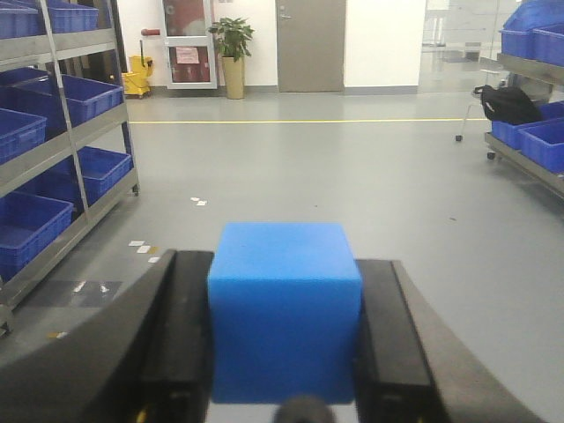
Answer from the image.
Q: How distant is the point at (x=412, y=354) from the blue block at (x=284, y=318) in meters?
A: ~0.03 m
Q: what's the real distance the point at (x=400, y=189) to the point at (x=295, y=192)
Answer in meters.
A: Around 0.63 m.
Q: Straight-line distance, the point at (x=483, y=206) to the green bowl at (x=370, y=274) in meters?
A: The camera can't see the green bowl from here.
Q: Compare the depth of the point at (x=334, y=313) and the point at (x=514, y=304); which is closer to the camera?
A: Should be the point at (x=334, y=313).
